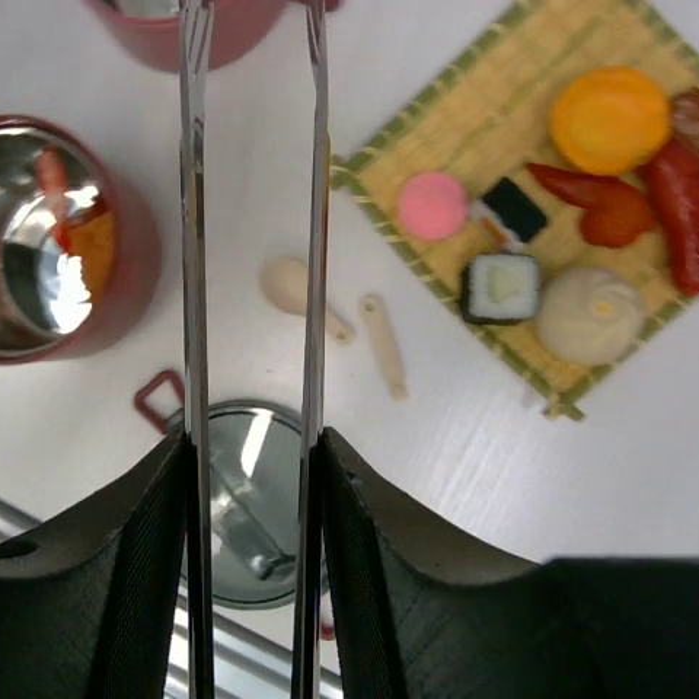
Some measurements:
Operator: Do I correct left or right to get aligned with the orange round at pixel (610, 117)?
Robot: right
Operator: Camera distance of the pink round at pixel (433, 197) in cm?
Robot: 36.4cm
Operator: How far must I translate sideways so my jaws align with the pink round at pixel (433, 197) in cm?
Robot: right by 11.1cm
